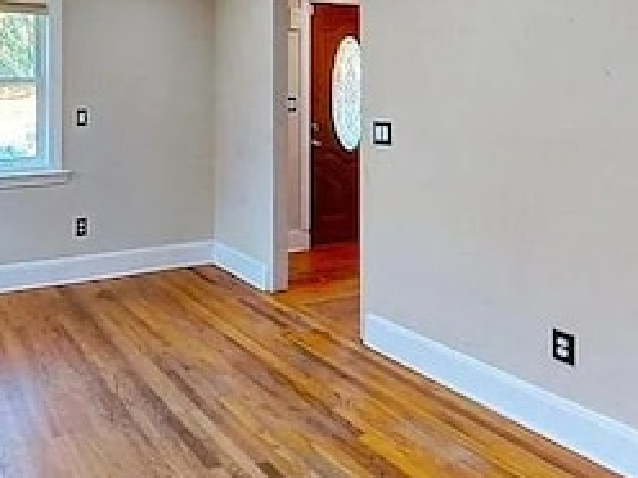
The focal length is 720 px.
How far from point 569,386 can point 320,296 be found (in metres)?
2.04

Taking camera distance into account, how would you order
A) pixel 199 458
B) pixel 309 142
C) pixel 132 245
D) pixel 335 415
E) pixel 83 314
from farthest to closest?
pixel 309 142, pixel 132 245, pixel 83 314, pixel 335 415, pixel 199 458

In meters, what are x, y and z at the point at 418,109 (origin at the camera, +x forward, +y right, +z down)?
(3.64, 0.45, -0.64)

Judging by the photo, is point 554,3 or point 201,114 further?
point 201,114

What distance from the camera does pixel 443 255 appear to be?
141 inches

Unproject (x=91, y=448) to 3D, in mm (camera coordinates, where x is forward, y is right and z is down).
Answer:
(2674, -864, 792)

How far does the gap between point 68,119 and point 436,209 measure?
254 cm

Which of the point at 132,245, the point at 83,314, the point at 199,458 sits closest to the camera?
the point at 199,458

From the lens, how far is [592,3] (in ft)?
9.39

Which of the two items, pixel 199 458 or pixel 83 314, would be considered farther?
pixel 83 314

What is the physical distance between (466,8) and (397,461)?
1.92 metres

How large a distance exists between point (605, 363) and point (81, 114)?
3.40 m

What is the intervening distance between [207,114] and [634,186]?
3251 millimetres

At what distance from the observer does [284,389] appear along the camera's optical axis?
11.2ft

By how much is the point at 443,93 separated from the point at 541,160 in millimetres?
599

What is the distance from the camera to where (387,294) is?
394cm

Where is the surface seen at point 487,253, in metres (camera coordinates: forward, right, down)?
(3.38, 0.68, 0.05)

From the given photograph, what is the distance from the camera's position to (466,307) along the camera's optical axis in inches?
138

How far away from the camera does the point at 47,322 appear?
13.2 feet

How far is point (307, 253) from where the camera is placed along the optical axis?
6.21m

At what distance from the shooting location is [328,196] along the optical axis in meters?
6.46

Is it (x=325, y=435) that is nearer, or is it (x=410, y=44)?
(x=325, y=435)

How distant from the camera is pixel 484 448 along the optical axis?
3.03m
